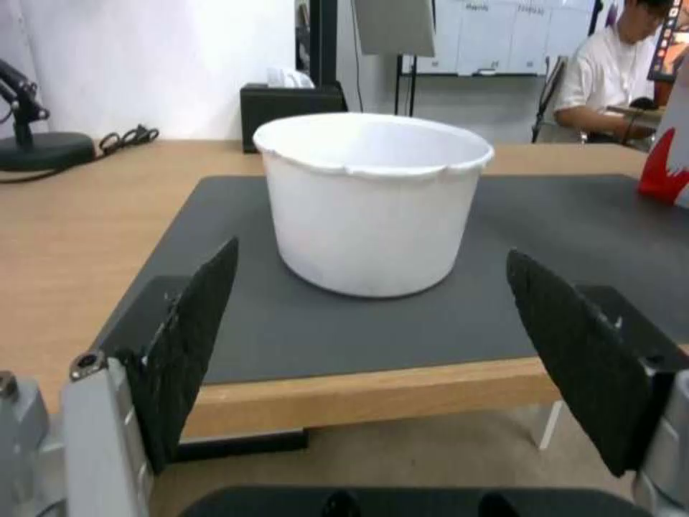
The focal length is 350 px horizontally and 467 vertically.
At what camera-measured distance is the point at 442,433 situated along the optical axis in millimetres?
1223

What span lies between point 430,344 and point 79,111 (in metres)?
0.885

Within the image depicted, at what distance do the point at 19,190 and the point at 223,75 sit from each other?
16.69 inches

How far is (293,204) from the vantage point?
302mm

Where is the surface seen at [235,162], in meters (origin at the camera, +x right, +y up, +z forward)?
(-0.212, 0.144, 0.675)

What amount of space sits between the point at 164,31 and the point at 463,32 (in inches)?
103.83

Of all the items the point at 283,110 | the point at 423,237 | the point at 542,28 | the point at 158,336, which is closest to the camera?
the point at 158,336

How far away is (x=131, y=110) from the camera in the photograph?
2.592ft

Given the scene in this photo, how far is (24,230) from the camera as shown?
0.417 m

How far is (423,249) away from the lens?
12.36 inches

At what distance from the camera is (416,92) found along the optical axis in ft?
10.059

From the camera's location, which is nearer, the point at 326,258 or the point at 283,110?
the point at 326,258

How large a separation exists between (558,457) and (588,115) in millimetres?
1376

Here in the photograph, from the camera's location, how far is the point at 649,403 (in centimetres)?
7.3

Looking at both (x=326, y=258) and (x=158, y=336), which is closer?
(x=158, y=336)

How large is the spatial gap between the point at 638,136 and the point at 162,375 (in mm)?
2091

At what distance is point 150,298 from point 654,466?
0.122 metres

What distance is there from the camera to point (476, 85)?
3114mm

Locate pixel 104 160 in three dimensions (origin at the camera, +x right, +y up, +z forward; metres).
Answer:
(-0.456, 0.144, 0.654)

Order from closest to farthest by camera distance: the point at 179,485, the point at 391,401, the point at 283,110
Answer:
the point at 391,401 < the point at 283,110 < the point at 179,485

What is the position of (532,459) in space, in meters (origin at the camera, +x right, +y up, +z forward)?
(0.629, -0.497, 1.157)

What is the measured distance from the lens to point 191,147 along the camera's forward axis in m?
0.765

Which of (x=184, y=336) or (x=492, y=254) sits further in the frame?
(x=492, y=254)
